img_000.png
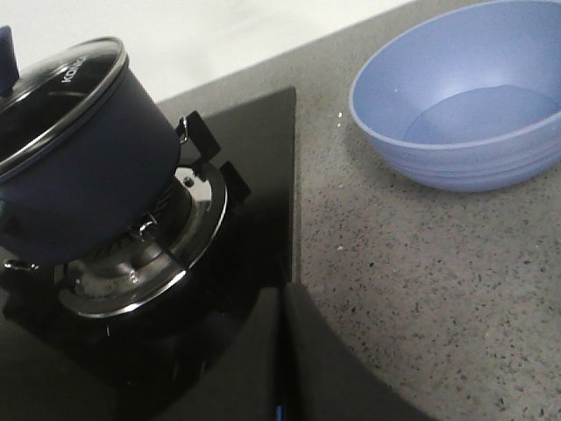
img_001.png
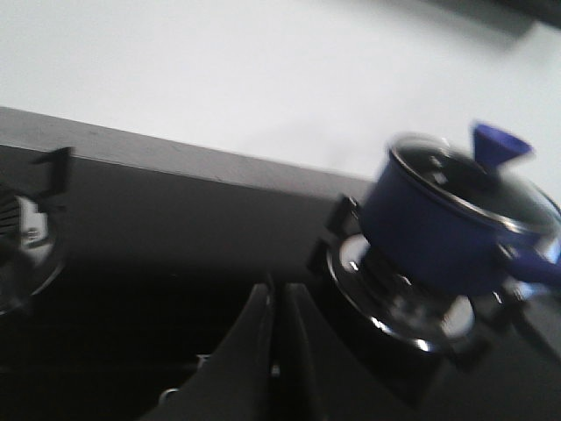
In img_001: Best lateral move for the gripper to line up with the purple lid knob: right.
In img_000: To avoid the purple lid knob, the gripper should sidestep right.
